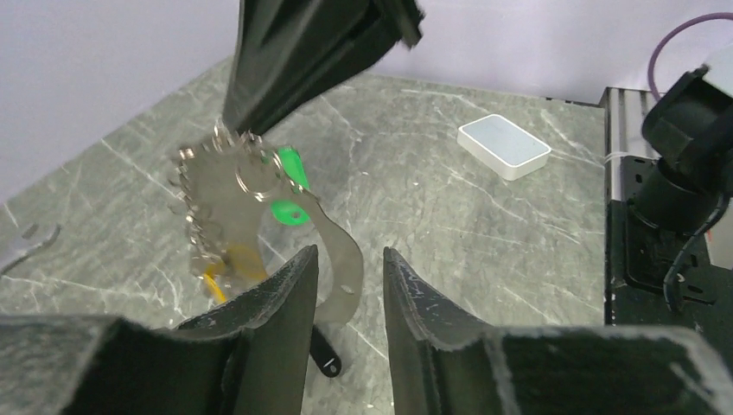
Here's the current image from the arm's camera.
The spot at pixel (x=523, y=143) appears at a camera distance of 47.2 centimetres.
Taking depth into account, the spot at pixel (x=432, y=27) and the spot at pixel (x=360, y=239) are 42.6 centimetres apart.
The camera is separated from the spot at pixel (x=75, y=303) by 36.9 centimetres.
